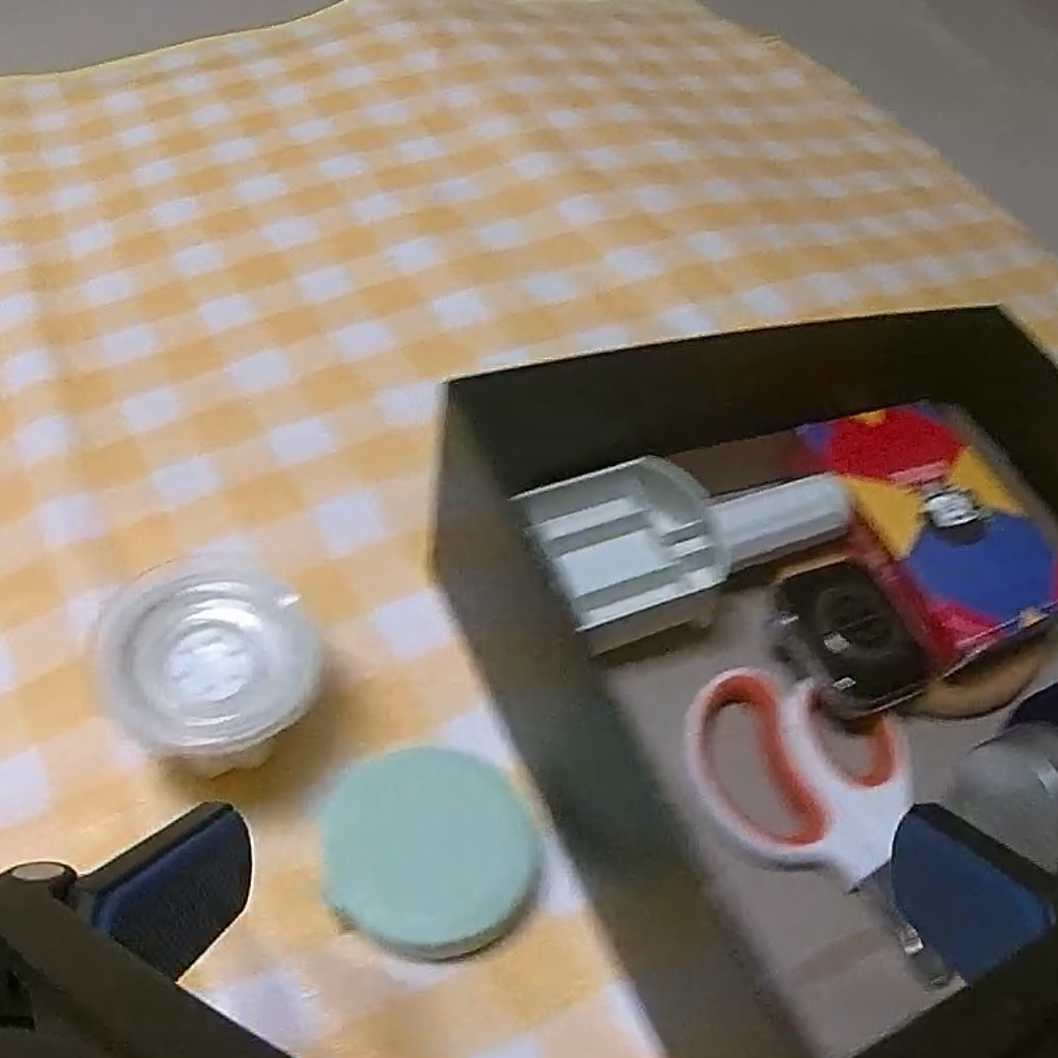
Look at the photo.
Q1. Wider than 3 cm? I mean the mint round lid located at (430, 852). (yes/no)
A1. Yes.

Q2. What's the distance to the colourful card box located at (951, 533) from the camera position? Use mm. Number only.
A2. 282

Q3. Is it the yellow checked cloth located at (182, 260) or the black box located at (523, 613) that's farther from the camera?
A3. yellow checked cloth

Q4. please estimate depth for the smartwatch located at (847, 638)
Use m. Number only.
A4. 0.262

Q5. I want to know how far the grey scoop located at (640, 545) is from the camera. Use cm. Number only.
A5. 27.2

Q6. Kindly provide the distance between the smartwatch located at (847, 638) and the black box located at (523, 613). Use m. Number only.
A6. 0.099

